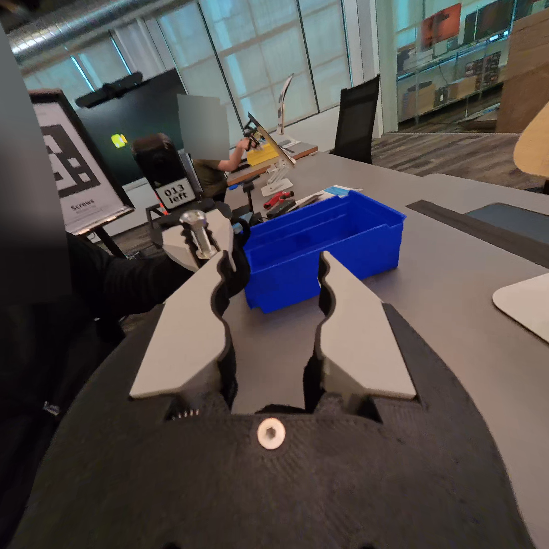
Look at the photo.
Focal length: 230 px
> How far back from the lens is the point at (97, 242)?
Looking through the camera, the point at (97, 242) is about 11.1 feet away.
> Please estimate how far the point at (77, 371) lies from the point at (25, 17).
distance from the point at (77, 371) to the point at (25, 17) is roughly 18.1 feet
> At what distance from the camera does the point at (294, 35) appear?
Measured from the camera, the point at (294, 35) is 13.0 feet away.
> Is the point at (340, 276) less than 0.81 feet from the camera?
yes
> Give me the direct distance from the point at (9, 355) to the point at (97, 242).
distance from the point at (9, 355) to the point at (97, 242) is roughly 13.0 feet
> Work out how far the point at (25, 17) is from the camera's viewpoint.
The range from the camera to the point at (25, 17) is 10.2 feet.
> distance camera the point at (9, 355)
Measured from the camera, the point at (9, 355) is 0.7 feet away.
